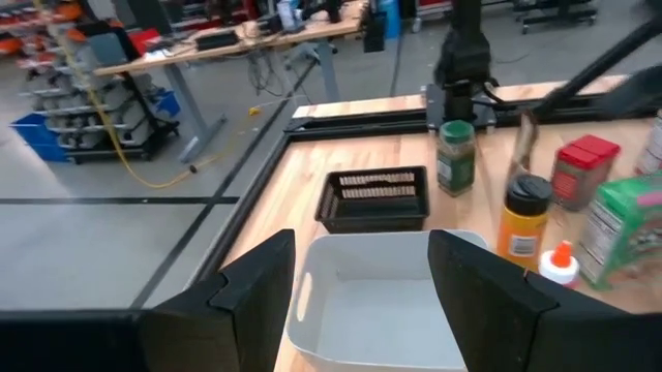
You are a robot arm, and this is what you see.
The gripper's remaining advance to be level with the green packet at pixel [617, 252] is 18.9 centimetres.
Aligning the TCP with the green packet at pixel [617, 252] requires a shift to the right.
